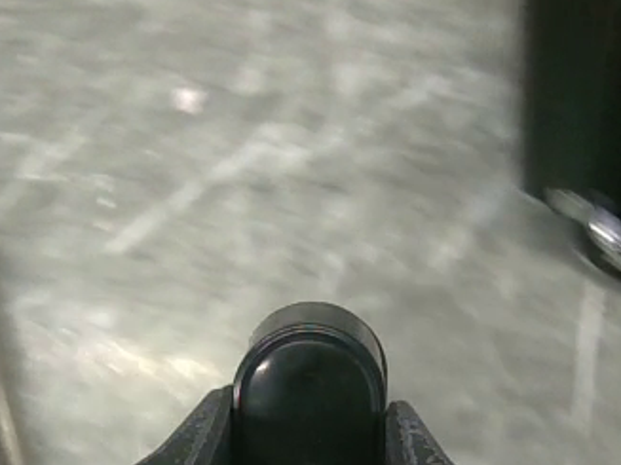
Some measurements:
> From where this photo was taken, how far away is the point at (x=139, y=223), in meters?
It's 0.294 m away.
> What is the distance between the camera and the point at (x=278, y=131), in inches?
Roughly 12.2 in.
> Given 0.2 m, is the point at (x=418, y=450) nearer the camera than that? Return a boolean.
true
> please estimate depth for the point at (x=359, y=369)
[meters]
Close to 0.126 m.
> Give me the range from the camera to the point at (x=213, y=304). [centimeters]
About 28.7 cm from the camera.
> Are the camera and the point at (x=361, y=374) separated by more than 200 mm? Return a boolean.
false
